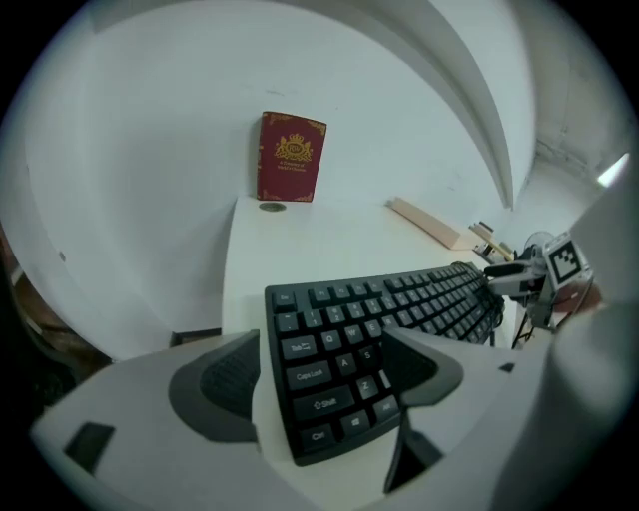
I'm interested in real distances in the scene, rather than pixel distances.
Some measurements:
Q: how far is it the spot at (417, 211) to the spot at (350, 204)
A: About 25.4 cm
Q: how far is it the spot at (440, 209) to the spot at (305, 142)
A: About 94.7 cm
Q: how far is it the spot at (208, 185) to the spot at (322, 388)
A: About 47.9 cm
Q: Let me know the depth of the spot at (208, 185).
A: About 33.0 cm
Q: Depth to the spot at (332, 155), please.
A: About 41.4 cm
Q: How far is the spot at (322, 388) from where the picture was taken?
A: About 6.8 cm
